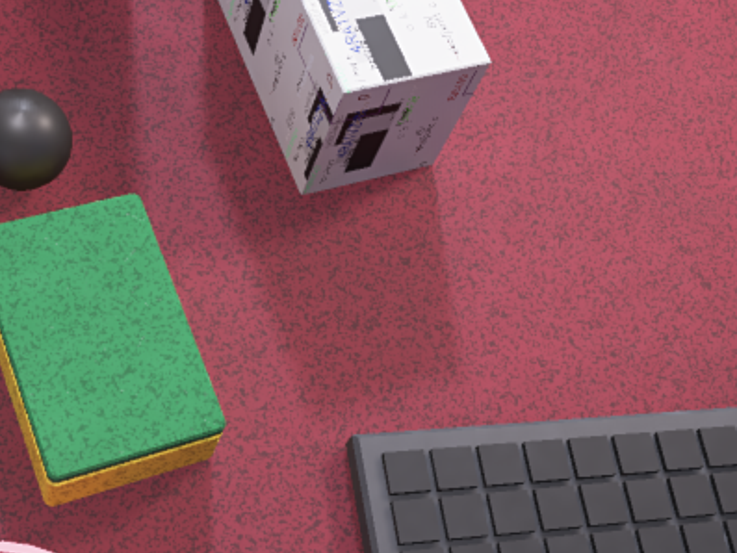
What's the depth of the box at pixel (340, 8) in this frame? Use inches.
about 20.1 in
The sponge at pixel (93, 347) from the surface at (258, 221), distance? Use inches.
about 4.2 in
Need depth of the surface at (258, 221) from the camera. Use inches.
about 21.6 in
What is the distance between the box at pixel (340, 8) and the ball at pixel (21, 140), measured point to point? Use inches.
about 5.2 in
